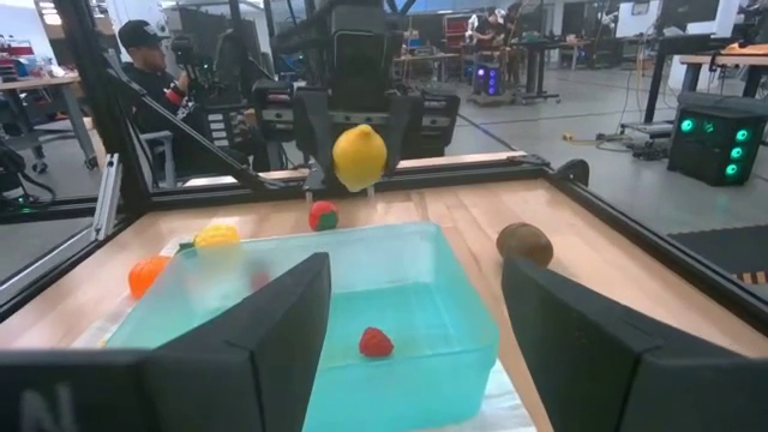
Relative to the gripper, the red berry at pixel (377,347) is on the left.
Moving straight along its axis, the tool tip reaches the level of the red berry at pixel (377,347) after 6 inches.
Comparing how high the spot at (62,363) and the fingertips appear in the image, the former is lower.
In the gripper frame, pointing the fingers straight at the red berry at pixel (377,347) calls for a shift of 1 inch to the left and 6 inches down.
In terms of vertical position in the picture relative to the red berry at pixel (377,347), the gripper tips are further up.
